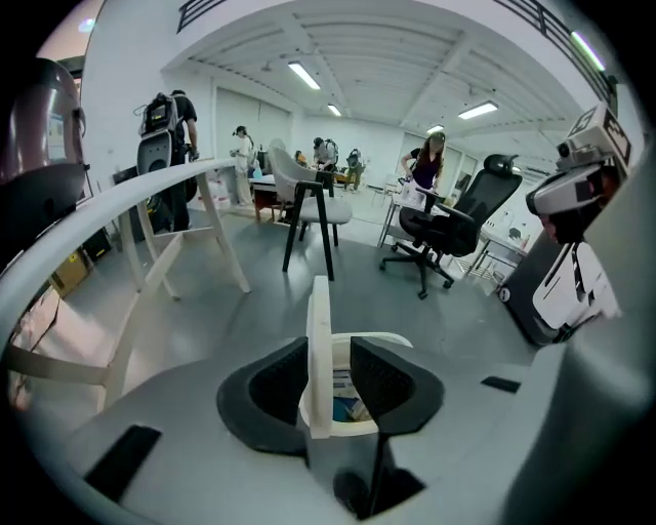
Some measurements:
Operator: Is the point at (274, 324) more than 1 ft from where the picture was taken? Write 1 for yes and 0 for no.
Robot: 1
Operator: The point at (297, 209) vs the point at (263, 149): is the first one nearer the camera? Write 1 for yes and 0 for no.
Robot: 1
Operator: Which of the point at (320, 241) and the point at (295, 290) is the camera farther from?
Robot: The point at (320, 241)
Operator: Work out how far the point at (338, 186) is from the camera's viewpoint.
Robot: 17.7 ft
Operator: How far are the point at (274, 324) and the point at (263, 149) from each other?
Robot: 16.3 ft
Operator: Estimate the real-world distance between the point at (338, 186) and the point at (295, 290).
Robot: 17.7 ft
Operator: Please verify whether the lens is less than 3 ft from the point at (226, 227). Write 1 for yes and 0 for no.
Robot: 0
